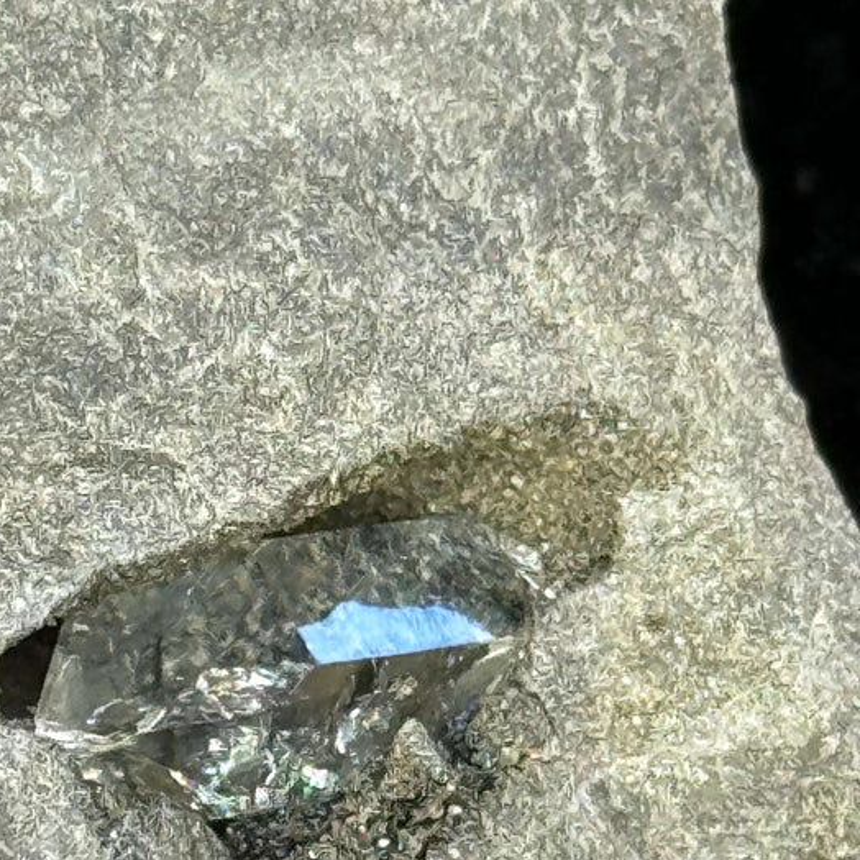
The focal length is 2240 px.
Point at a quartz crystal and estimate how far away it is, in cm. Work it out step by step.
Position in the image: (286, 662)
Edges: (36, 727), (522, 596)
Apparent size = √((522 − 36)² + (727 − 596)²) = 503 px
Real size ≈ 1.8 cm
Distance from the camera = focal length × real size ÷ apparent size = 2240 × 1.8 ÷ 503 = 8.0 cm
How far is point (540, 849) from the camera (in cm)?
8.1
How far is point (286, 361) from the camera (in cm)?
7.9
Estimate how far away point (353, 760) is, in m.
0.08
